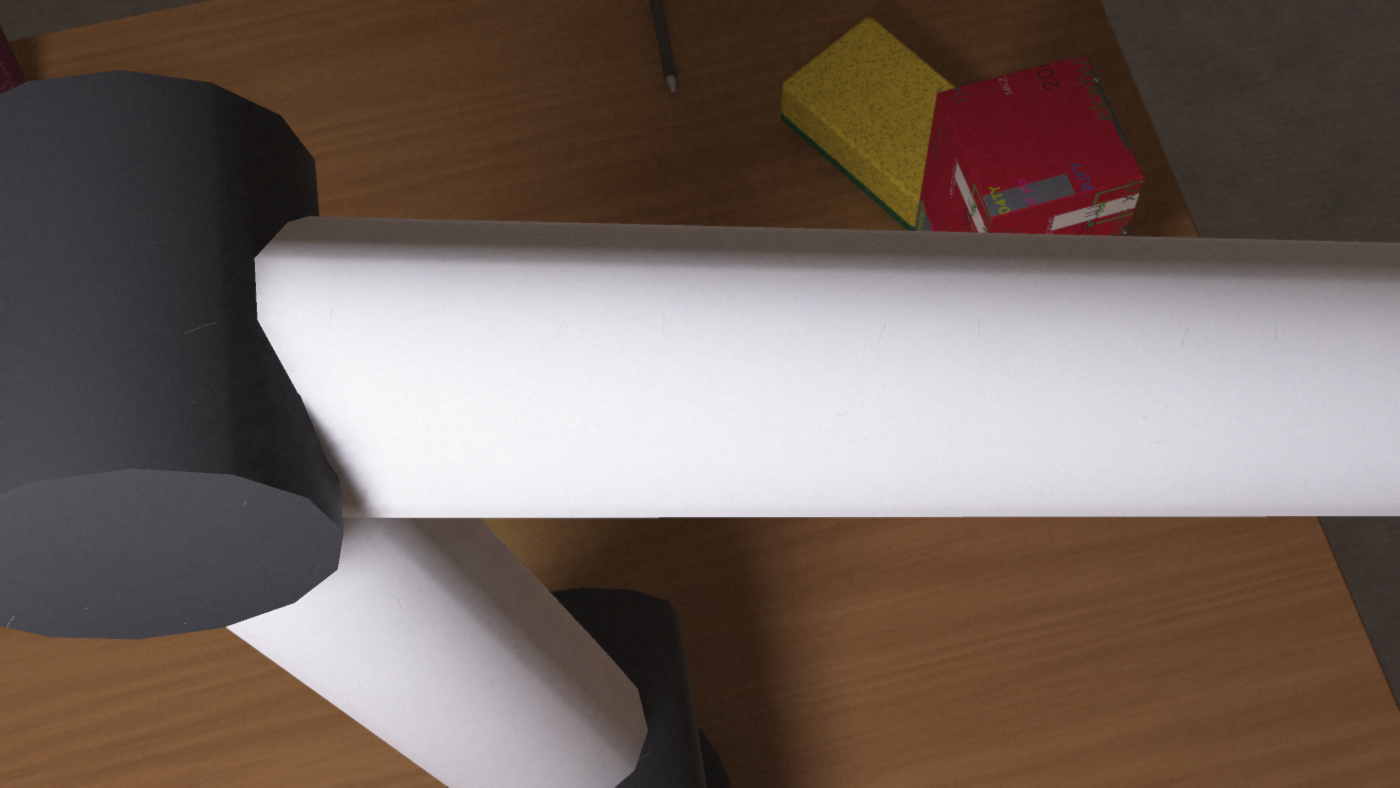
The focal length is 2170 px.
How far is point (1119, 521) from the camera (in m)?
1.112
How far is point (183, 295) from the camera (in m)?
0.531
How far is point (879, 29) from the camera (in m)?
1.211
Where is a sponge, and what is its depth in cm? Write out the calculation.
Position in the image: (869, 114)
Endpoints: (838, 168), (928, 65)
Size in the image = sqrt((928 - 838)^2 + (168 - 65)^2) = 137 px
Physical size: about 7.6 cm
Distance from the camera = focal length * physical size / size in the image = 2170 * 7.6 / 137 = 120.4 cm
